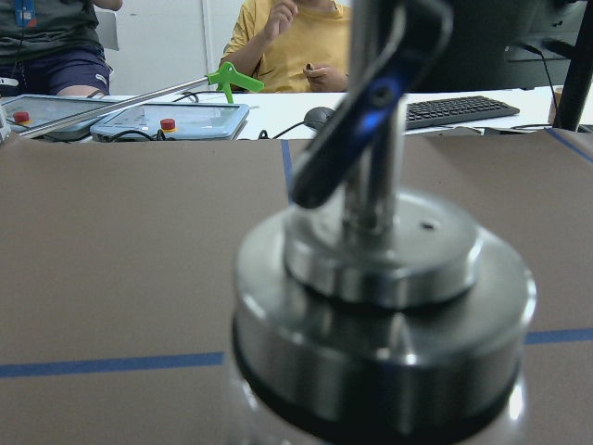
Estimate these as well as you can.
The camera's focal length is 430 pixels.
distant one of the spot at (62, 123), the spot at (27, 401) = the spot at (62, 123)
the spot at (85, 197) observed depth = 45.0 centimeters
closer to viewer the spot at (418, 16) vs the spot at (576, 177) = the spot at (418, 16)
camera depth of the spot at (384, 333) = 14.6 centimeters
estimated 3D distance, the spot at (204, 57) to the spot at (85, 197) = 204.1 centimeters
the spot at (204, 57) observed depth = 228.4 centimeters
